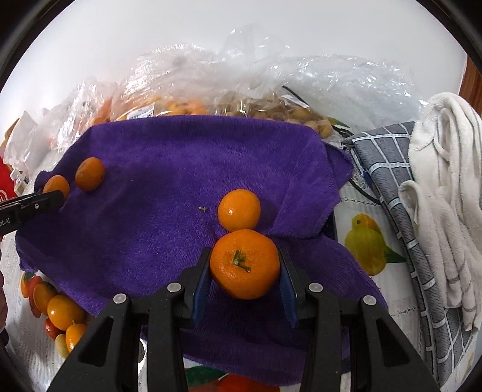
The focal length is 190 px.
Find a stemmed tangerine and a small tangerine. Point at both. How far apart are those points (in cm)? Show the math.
Stemmed tangerine: at (245, 264), depth ~ 9.2 cm
Small tangerine: at (239, 209), depth ~ 12.6 cm
Difference in the image plane ~ 2.8 cm
Depth difference = 12.6 - 9.2 = 3.4 cm
Straight-line distance = sqrt(difference in the image plane**2 + depth difference**2) = sqrt(2.8**2 + 3.4**2) = 4.4 cm
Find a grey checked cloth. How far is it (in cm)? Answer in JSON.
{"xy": [388, 168], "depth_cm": 15.1}
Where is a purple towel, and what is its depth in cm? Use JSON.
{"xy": [157, 168], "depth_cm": 18.3}
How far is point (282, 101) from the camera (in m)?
0.209
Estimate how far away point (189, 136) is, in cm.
20.0
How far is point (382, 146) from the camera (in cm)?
16.4
